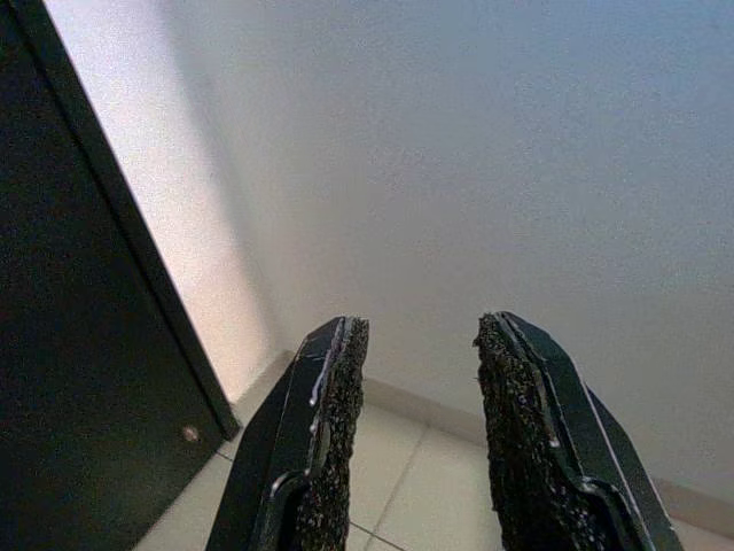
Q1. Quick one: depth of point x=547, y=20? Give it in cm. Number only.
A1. 44.1

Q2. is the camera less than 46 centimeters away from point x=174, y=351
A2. no

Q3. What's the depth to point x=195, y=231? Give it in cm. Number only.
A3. 81.2

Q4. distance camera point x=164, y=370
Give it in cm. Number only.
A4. 81.6

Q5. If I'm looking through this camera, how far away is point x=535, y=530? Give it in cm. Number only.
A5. 7.3

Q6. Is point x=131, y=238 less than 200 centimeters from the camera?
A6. yes

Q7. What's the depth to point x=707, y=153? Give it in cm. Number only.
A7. 44.3

